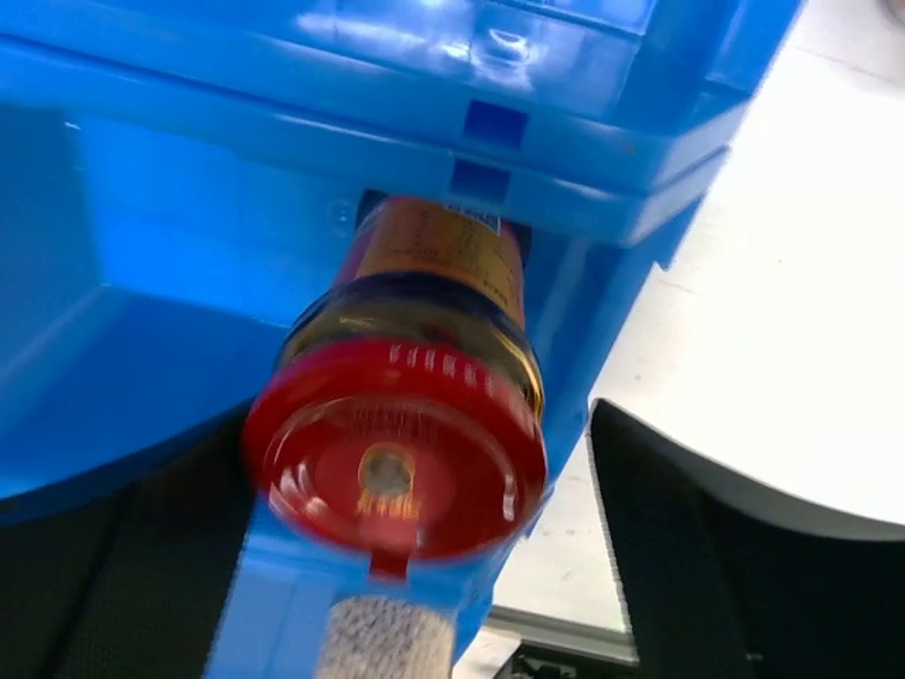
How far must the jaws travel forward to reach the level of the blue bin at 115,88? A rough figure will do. roughly 19 millimeters
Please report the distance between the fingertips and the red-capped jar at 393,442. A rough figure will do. roughly 38 millimeters
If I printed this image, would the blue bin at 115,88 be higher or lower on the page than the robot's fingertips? higher
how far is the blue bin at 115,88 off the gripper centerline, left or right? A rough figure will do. 56 millimeters to the left
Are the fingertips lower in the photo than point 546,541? no
